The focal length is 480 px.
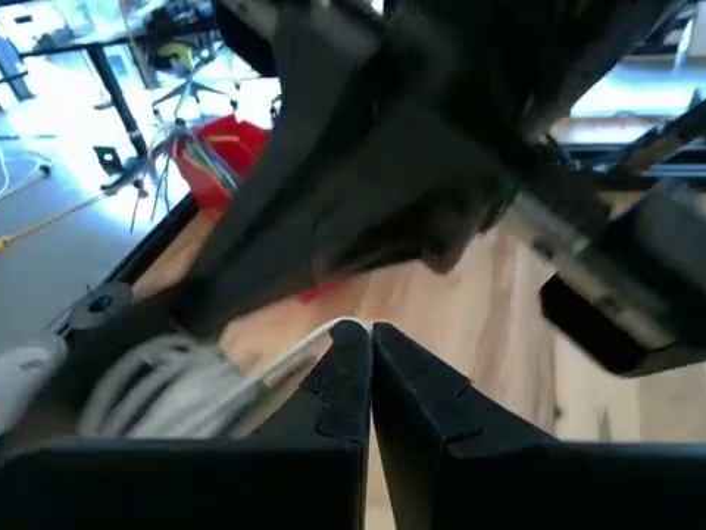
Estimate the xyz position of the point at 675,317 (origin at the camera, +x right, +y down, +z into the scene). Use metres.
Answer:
(0.071, 0.012, 0.110)

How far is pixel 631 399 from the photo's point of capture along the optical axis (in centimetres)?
34.9

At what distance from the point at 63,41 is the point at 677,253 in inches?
105.95

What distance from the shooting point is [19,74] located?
3.673 metres

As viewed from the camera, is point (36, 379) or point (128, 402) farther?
point (36, 379)

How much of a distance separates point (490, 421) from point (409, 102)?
7.9cm

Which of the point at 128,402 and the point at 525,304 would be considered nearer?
the point at 128,402

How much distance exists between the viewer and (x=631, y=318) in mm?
121

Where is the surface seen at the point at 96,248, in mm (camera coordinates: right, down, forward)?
(-1264, -84, 2235)

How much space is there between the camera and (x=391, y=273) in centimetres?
48.7

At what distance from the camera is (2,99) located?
3.584m

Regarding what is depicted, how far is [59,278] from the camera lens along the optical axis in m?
2.074

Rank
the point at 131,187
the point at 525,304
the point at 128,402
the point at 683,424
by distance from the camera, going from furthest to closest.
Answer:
1. the point at 131,187
2. the point at 525,304
3. the point at 683,424
4. the point at 128,402

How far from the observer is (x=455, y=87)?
12.4 cm

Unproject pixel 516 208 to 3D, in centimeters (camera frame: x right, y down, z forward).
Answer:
(4.2, -1.5, 12.8)

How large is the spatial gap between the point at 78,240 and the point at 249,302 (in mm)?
2589

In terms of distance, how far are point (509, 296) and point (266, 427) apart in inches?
16.22

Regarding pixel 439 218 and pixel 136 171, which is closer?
pixel 439 218

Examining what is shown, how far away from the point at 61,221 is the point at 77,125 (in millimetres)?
1245

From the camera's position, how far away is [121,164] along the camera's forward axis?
2.862 m

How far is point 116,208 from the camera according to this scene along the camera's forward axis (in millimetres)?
2530

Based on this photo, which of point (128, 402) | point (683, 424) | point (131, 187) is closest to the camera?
point (128, 402)
